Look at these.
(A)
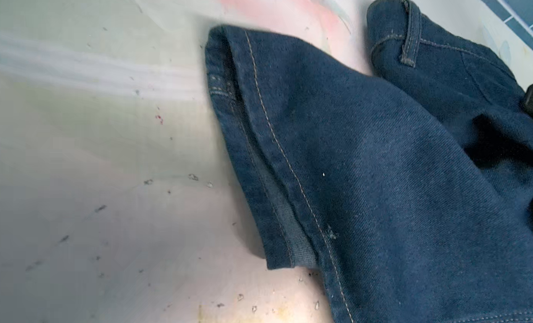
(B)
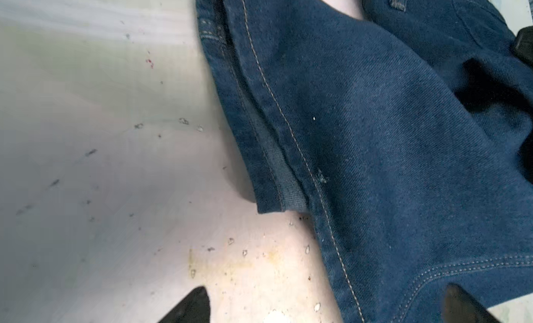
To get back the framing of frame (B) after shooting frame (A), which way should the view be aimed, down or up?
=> down
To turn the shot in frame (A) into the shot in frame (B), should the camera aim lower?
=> yes
